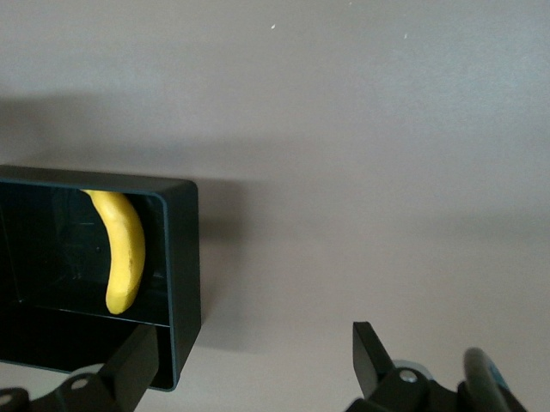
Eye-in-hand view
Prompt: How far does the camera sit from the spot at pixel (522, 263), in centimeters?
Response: 37.6 centimeters.

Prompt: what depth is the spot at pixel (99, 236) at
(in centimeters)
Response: 45.0 centimeters.

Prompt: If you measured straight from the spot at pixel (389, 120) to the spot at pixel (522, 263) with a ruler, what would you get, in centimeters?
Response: 22.6 centimeters.

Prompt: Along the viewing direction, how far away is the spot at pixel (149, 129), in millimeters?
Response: 400 millimeters.

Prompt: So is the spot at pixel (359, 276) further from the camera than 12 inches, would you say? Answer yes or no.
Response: Yes.

